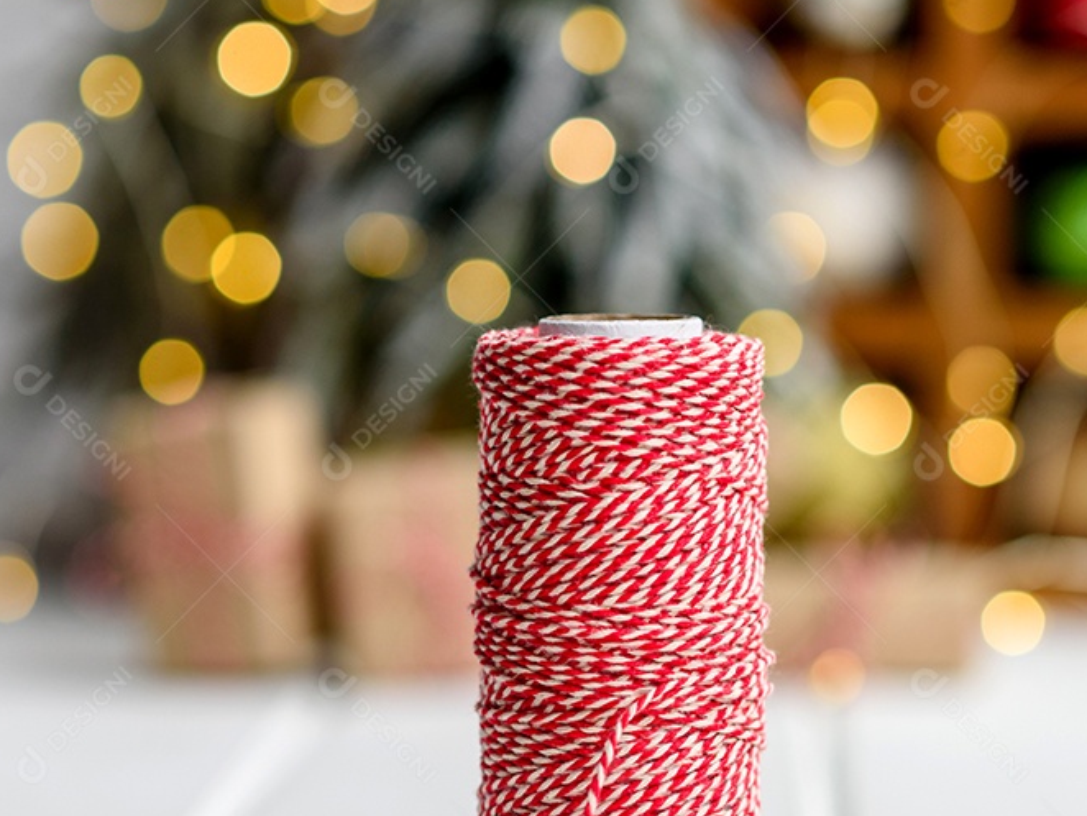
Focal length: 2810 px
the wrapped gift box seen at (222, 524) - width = 2.3 inches.
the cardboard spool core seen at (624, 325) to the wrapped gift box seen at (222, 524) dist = 13.0 inches.
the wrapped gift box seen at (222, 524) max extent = 3.4 inches.
